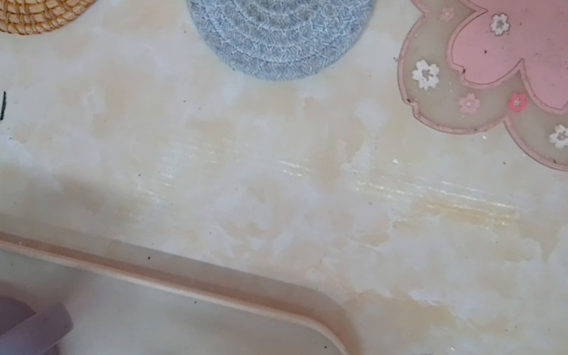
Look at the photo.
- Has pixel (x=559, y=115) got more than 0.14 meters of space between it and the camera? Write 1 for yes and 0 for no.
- 1
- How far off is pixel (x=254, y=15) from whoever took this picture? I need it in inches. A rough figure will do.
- Roughly 10 inches from the viewpoint.
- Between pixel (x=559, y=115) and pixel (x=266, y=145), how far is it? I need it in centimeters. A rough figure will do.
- My estimate is 15 centimeters.
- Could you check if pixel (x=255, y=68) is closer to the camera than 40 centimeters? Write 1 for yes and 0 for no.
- 1
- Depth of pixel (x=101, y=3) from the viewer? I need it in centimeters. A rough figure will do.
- 27 centimeters or so.
